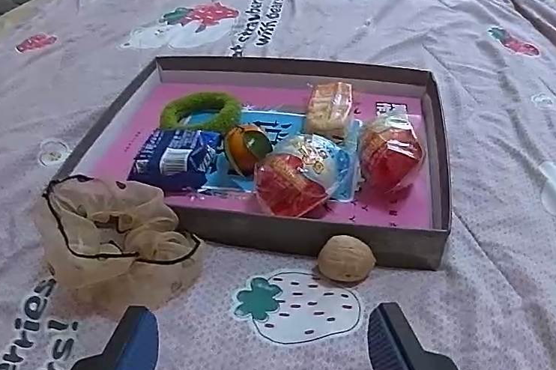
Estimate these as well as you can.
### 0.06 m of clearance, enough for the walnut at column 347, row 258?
yes

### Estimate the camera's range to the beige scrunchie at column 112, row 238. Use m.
0.283 m

